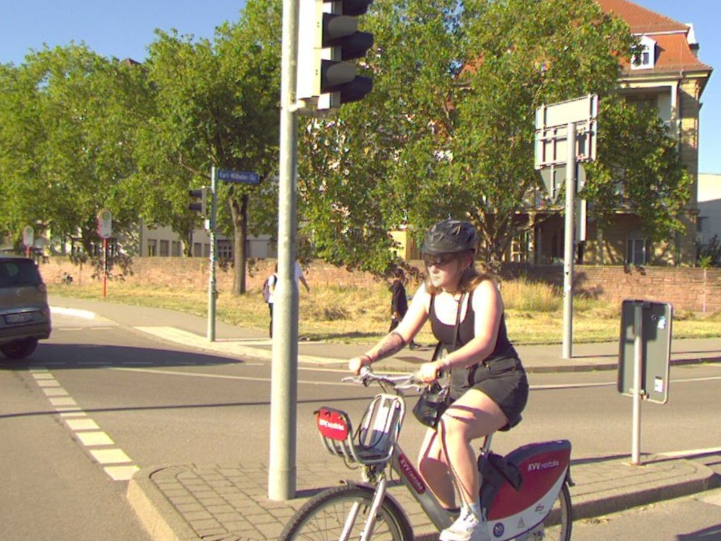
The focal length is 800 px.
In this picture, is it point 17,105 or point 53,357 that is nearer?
point 53,357

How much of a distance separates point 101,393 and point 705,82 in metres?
57.3

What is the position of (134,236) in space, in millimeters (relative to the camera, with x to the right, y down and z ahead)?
(-21892, -3202, 75775)

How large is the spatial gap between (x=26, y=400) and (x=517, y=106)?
35.0 meters

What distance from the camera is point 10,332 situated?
435 inches

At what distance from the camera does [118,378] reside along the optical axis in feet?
34.5

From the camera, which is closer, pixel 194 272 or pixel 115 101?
pixel 115 101

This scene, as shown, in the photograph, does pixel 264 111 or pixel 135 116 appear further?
pixel 135 116

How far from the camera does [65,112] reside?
208 feet

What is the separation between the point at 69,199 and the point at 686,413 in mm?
60025

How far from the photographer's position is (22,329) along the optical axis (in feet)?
36.8

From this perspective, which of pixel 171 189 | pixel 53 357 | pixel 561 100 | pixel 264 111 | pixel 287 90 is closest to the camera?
pixel 287 90

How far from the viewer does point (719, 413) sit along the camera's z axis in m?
9.56

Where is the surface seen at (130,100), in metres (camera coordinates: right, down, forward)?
(-16.02, -11.31, 54.22)

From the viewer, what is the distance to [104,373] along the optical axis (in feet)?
36.3

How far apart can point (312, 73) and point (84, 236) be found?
62.4m

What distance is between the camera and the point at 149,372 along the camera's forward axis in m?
11.4

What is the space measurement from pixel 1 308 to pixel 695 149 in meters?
52.1

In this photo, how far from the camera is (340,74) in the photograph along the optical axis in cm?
459

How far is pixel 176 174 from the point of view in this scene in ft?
163

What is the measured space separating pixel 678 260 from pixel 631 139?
35.7 feet

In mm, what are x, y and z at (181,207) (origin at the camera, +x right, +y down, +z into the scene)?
(-11102, -3735, 48453)

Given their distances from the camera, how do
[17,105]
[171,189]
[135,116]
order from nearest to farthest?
[171,189] < [135,116] < [17,105]
